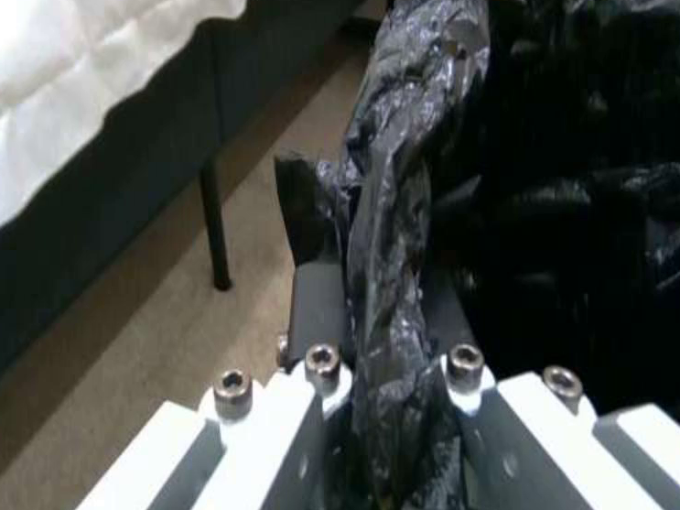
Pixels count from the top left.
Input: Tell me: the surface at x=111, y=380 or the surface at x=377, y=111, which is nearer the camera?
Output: The surface at x=377, y=111.
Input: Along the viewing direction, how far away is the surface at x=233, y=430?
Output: 9.3 centimetres.
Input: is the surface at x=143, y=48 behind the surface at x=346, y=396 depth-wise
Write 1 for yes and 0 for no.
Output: 1
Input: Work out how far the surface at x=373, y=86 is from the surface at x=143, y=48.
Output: 28.7 centimetres.
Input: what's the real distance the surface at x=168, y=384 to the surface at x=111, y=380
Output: 7.4 centimetres.
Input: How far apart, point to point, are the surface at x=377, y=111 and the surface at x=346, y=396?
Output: 5.4 centimetres.
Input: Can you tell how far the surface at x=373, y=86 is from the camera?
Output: 12.0 centimetres.
